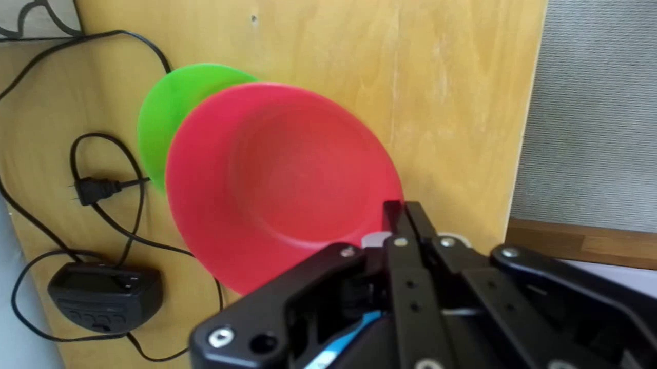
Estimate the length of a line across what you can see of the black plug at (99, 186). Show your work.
Real size ≈ 3.9 cm
Edges: (77, 194), (118, 181)
Size in pixels = sqrt((118 - 77)^2 + (194 - 181)^2) = 43 px
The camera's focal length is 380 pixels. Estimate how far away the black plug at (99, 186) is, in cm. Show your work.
Distance = focal length * real size / size in pixels = 380 * 3.9 / 43 = 34.5 cm
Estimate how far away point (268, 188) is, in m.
0.229
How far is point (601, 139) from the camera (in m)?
0.954
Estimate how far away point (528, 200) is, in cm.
105.0
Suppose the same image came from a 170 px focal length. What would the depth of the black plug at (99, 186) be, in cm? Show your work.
Distance = focal length * real size / size in pixels = 170 * 3.9 / 43 = 15.4 cm
